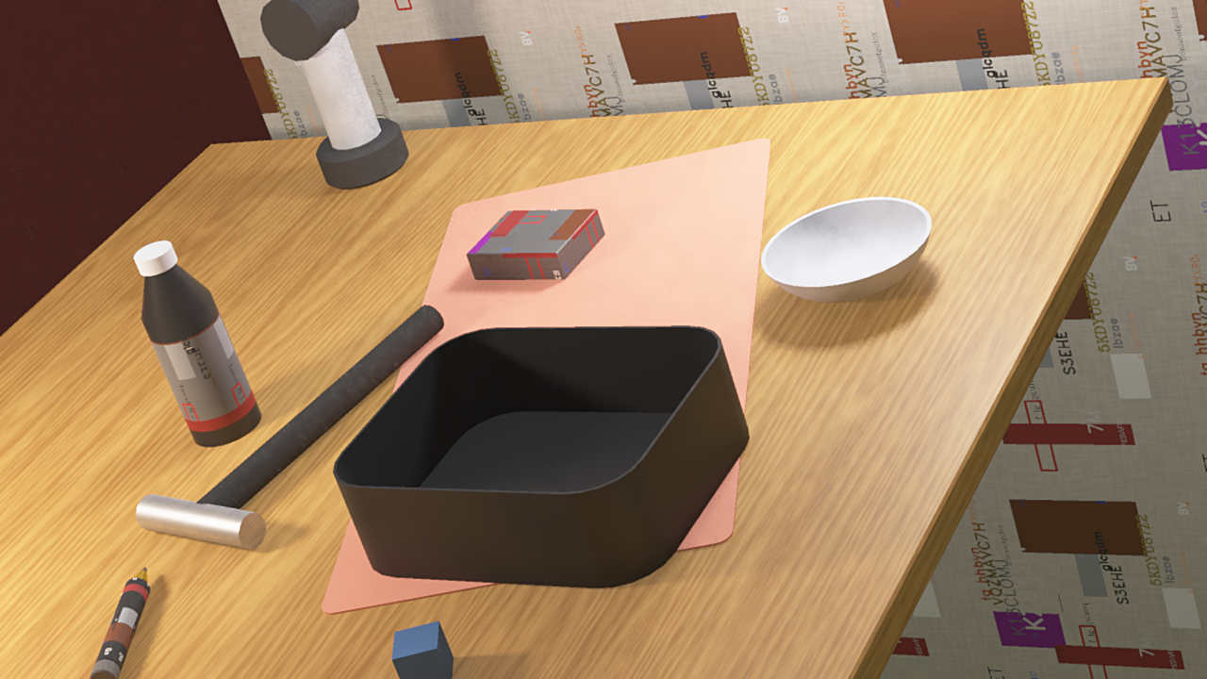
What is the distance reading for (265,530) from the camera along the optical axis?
175.8 cm

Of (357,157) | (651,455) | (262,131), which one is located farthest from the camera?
(262,131)

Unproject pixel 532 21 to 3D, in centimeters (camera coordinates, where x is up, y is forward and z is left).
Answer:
(30.6, 235.5, 6.9)

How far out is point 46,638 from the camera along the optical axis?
68.15 inches

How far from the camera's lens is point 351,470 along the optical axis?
168.5 centimetres

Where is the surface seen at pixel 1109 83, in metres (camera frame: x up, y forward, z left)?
(0.210, 2.005, -0.415)

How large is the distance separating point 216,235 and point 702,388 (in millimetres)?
784

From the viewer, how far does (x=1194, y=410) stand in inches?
89.82

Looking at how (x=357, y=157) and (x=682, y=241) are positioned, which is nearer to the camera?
(x=682, y=241)

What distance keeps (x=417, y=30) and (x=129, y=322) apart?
0.46 meters

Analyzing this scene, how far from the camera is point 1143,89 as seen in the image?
6.492ft

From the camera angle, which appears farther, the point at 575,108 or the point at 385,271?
the point at 575,108

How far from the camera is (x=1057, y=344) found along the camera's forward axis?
7.563 ft

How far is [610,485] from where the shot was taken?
1.54 m

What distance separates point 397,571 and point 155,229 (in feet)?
2.53

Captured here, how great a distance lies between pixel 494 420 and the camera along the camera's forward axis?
5.928ft

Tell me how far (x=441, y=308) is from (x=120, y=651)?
45.6cm
